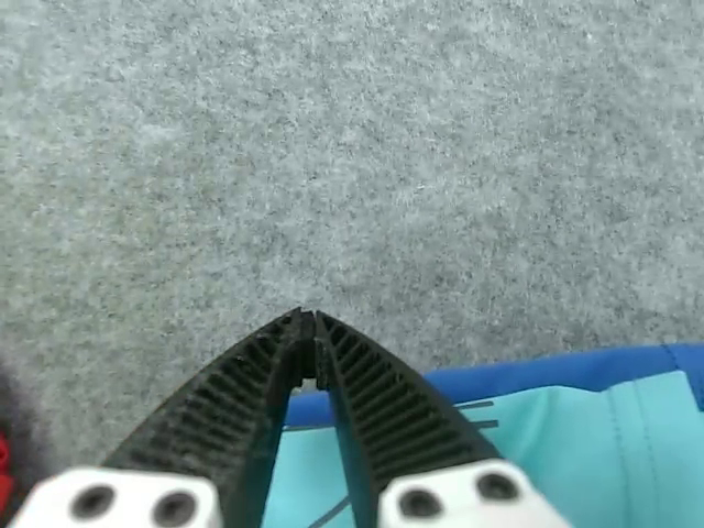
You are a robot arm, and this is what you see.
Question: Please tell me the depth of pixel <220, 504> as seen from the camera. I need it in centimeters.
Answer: about 7.5 centimeters

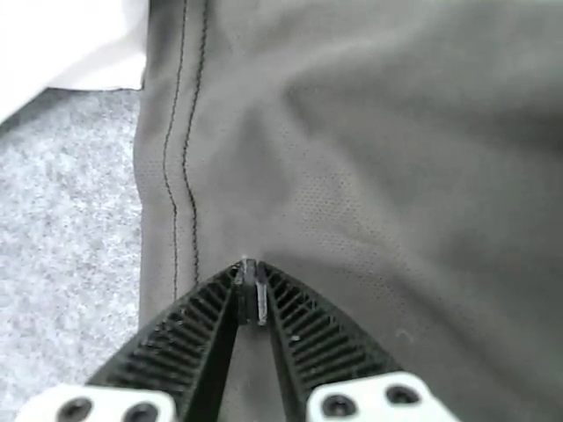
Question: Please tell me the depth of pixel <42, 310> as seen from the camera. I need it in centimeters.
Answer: about 14.3 centimeters

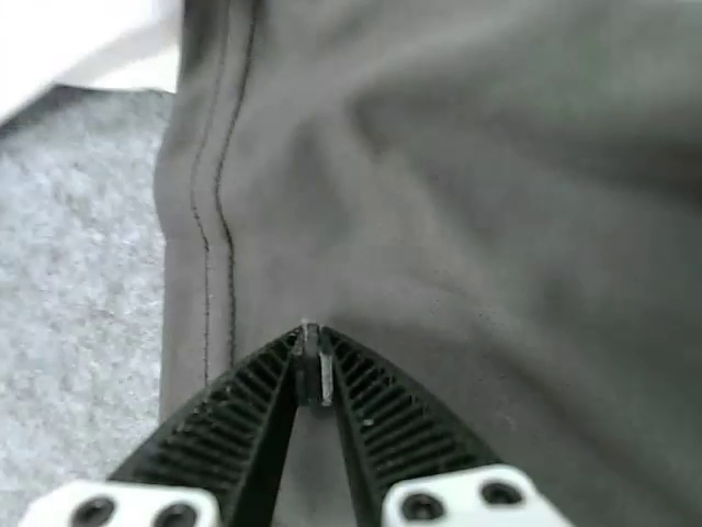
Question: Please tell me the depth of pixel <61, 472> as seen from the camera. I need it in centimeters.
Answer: about 14.2 centimeters

